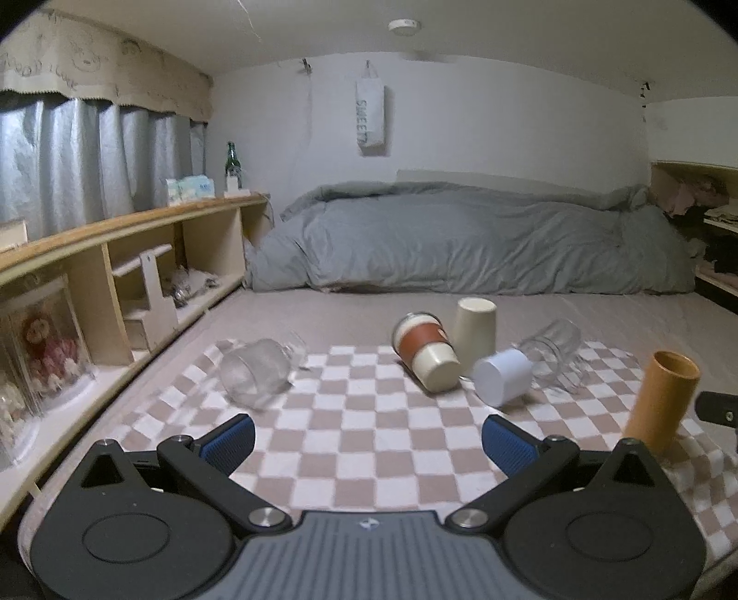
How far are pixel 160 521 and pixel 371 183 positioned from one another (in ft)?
4.572

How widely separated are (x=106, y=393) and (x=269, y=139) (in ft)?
4.110

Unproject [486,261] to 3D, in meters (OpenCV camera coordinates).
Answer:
(0.397, -0.253, 1.092)

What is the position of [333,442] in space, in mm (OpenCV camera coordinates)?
(-38, 118, 373)

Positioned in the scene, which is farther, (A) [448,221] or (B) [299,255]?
(A) [448,221]

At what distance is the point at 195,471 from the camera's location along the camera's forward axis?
0.074 meters

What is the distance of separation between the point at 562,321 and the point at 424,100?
121.6 cm

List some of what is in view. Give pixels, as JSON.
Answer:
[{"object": "stemmed glass", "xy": [258, 369]}]

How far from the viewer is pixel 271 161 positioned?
132.6 cm

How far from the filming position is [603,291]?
1.070m

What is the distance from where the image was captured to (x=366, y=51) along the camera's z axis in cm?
109.5

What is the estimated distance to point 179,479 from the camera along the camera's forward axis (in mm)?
76

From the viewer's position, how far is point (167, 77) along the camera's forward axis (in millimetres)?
853

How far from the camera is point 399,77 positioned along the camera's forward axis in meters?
1.164

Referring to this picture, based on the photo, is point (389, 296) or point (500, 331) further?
point (389, 296)

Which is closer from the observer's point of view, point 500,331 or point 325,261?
point 500,331

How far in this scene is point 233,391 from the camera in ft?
1.417

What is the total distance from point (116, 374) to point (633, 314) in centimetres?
141.4
